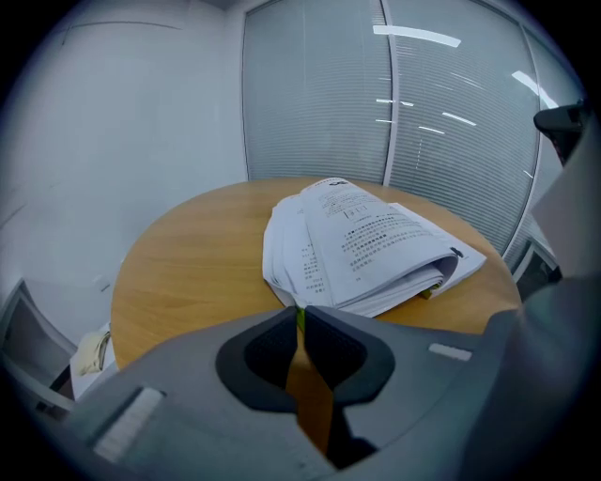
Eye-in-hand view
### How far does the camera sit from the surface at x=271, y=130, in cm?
~88.3 cm.

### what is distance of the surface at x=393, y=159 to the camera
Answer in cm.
~66.8 cm.

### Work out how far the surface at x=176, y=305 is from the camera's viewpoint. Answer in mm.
~116 mm.

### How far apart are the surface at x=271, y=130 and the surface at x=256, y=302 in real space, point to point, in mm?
~1155 mm.

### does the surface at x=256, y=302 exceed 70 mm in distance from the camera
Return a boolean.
True

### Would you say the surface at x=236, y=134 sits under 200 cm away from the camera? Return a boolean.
True

